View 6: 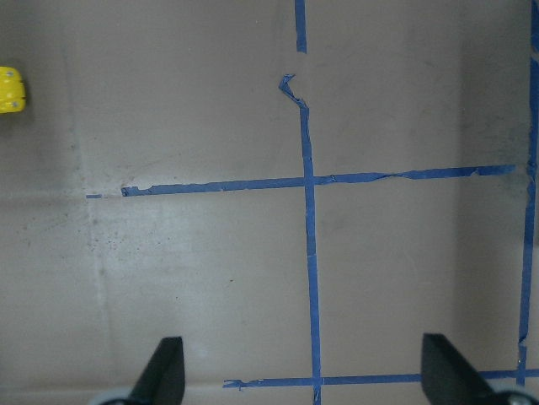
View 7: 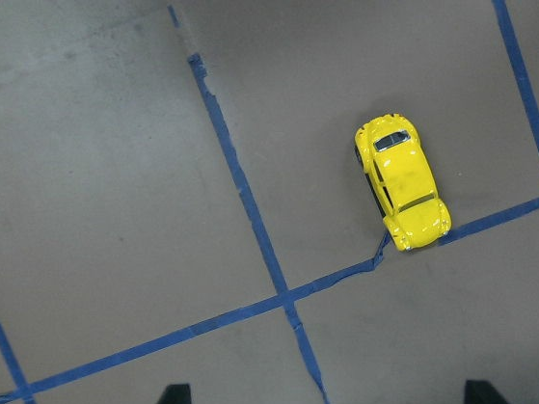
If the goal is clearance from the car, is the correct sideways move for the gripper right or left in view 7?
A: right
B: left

B

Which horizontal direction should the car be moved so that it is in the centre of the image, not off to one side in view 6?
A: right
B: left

A

